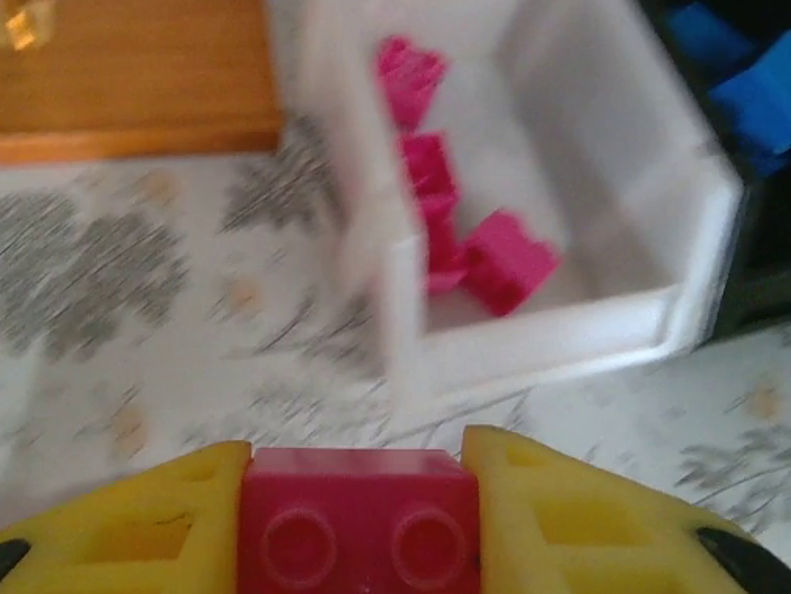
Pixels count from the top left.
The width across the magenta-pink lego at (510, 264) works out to 3.0 cm.
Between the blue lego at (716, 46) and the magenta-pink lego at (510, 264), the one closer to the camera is the magenta-pink lego.
